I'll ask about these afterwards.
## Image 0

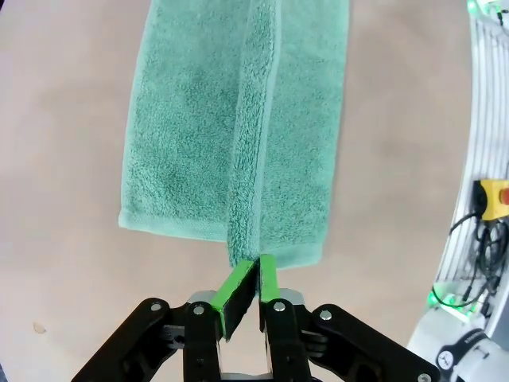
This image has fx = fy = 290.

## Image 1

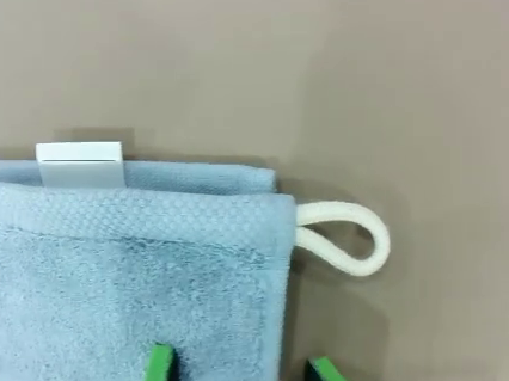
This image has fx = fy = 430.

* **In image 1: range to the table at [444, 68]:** 11.3 centimetres
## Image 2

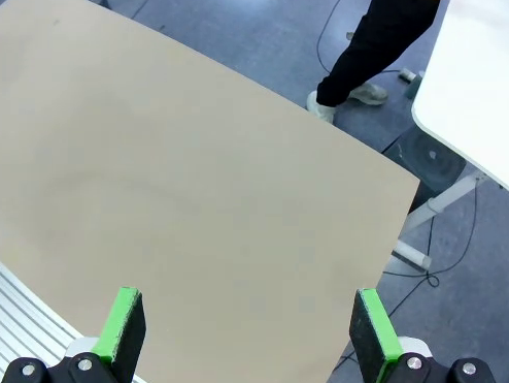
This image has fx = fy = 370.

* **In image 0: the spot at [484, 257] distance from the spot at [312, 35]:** 58.6 centimetres
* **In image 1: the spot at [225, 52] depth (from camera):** 12.0 centimetres
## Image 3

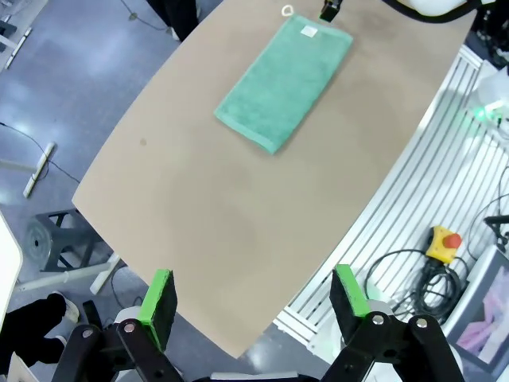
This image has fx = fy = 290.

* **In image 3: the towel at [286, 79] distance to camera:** 61.9 centimetres
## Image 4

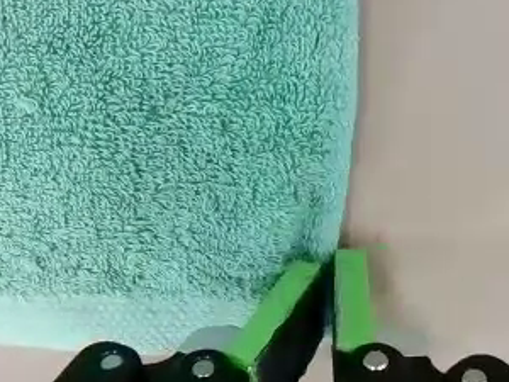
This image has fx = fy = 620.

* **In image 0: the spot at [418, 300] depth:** 32.7 centimetres
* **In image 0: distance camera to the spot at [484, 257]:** 48.0 centimetres
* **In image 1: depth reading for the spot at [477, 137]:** 11.6 centimetres
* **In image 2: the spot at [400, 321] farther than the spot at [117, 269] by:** 88.6 centimetres
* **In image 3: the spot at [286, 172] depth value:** 60.6 centimetres
